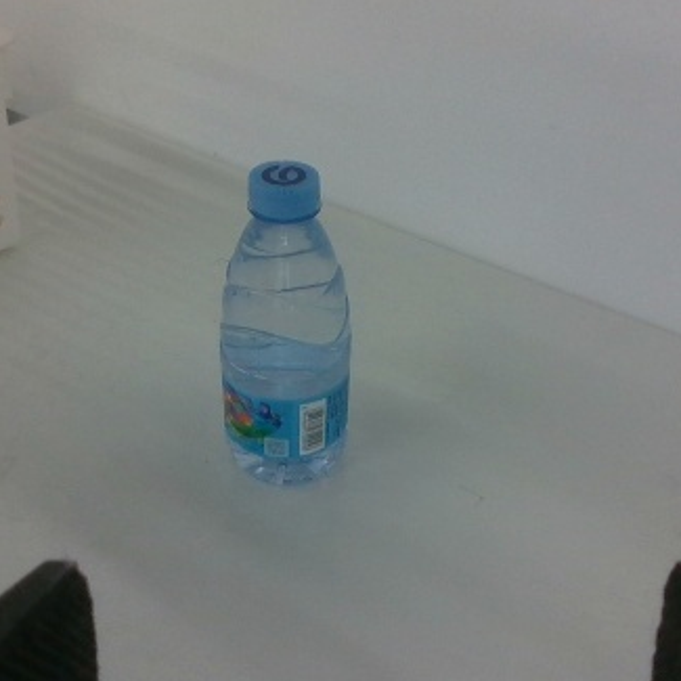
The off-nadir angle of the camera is 54°.
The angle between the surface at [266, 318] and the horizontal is 79°.
